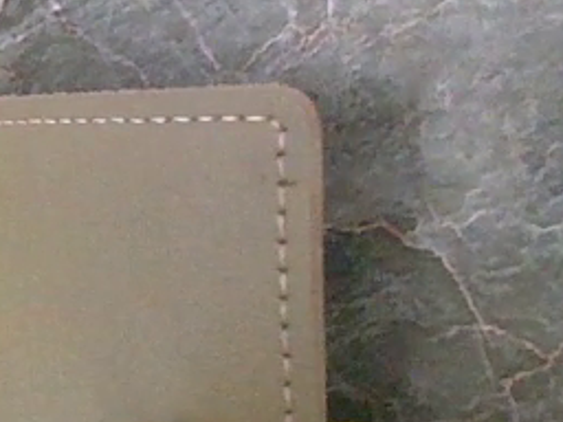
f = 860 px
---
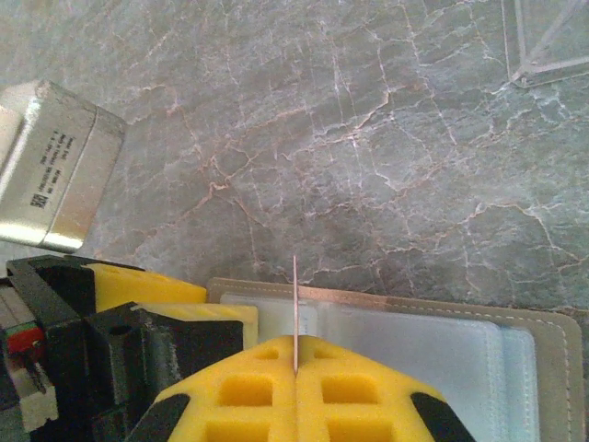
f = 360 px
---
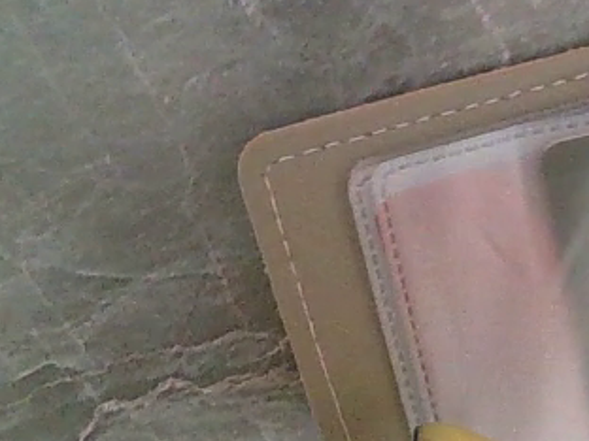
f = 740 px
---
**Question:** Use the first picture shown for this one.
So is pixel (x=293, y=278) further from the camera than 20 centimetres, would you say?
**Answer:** No.

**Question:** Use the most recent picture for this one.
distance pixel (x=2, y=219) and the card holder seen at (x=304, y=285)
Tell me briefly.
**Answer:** Looks like 4.0 centimetres.

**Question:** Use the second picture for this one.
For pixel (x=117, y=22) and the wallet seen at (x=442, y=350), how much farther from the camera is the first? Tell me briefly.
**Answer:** Pixel (x=117, y=22) sits 15.7 centimetres further back.

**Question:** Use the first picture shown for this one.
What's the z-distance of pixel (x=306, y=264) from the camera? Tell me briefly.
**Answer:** It's roughly 9.4 centimetres from the lens.

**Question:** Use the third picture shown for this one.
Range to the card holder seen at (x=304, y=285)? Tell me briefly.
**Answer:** Somewhere near 10.5 centimetres.

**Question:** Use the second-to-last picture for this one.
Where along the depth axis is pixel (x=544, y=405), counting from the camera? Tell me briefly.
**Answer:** Somewhere near 11.1 centimetres.

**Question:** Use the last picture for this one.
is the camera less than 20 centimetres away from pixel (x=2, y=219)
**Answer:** Yes.

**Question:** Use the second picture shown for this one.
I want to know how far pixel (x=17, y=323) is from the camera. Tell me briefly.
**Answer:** Somewhere near 9.6 centimetres.

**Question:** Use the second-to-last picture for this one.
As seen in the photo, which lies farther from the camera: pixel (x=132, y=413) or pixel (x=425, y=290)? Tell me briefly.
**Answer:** That's pixel (x=425, y=290).

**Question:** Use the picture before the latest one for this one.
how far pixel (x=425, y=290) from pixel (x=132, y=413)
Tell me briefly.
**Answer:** 10.4 centimetres

